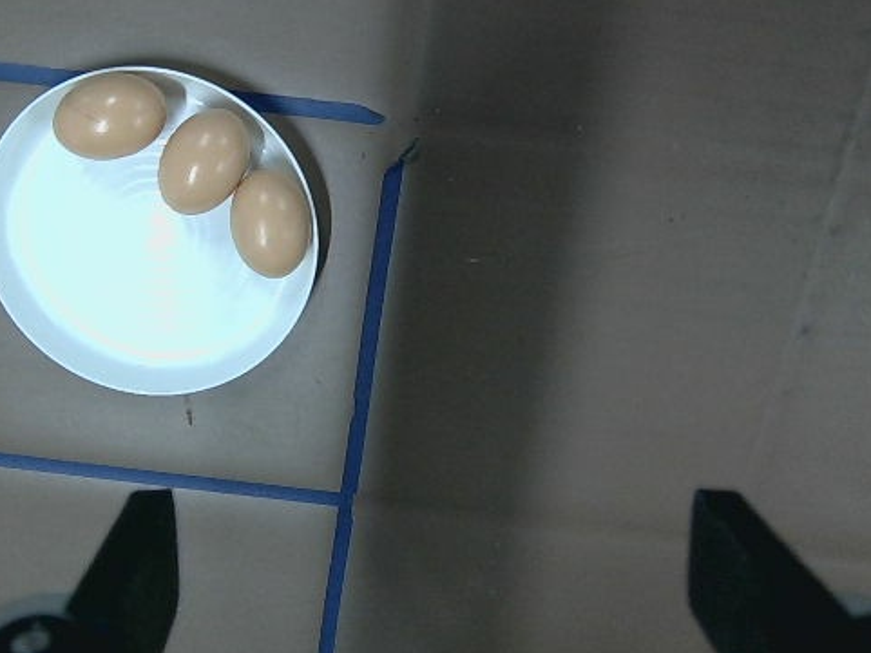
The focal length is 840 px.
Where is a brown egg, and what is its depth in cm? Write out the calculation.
Position in the image: (109, 116)
Opposite edges: (55, 115), (165, 115)
Span in pixels = 165 − 55 = 110 px
True span ≈ 5.4 cm
Depth = focal length × true span ÷ span in pixels = 840 × 5.4 ÷ 110 = 41.2 cm
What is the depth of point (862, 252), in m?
0.45
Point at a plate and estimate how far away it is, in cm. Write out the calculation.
Position in the image: (136, 293)
Opposite edges: (148, 67), (148, 393)
Span in pixels = 393 − 67 = 326 px
True span ≈ 18.5 cm
Depth = focal length × true span ÷ span in pixels = 840 × 18.5 ÷ 326 = 47.7 cm
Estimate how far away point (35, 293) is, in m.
0.47
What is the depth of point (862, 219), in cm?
44.4
